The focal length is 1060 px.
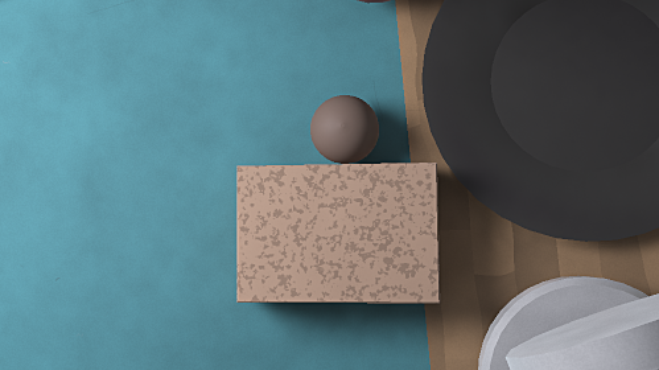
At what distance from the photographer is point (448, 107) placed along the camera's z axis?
2.027 feet

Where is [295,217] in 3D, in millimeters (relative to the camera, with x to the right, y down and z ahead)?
(-19, 18, 593)

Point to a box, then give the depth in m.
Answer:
[338,233], 0.590 m

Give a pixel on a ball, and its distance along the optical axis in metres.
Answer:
(345, 128), 0.597 metres

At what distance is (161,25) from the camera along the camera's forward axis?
2.133 feet

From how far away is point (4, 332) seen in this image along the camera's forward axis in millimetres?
646

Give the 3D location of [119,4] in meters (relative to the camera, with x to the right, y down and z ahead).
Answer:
(-0.131, -0.113, 0.653)

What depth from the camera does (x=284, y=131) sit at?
64.0 centimetres

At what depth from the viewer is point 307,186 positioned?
59.3 centimetres

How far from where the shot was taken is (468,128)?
0.62 metres

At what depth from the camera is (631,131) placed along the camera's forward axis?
24.31 inches

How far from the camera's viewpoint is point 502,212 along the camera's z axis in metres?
0.61
